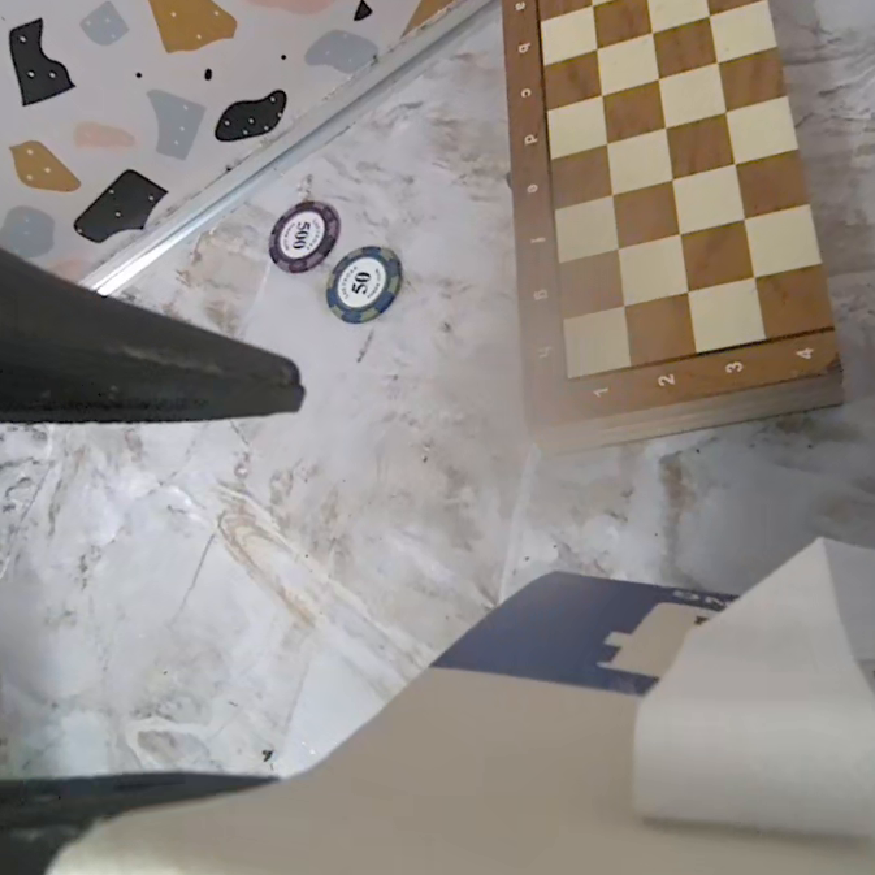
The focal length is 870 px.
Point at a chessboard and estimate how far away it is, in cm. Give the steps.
Location: (678, 330)
Opposite edges: (514, 193), (796, 143)
Size in pixels = √((796 − 514)² + (193 − 143)²) = 286 px
Physical size ≈ 11.7 cm
Depth = focal length × physical size / size in pixels = 870 × 11.7 / 286 = 35.6 cm
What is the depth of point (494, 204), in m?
0.427
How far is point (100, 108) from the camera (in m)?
0.506
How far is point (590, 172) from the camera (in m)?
0.376
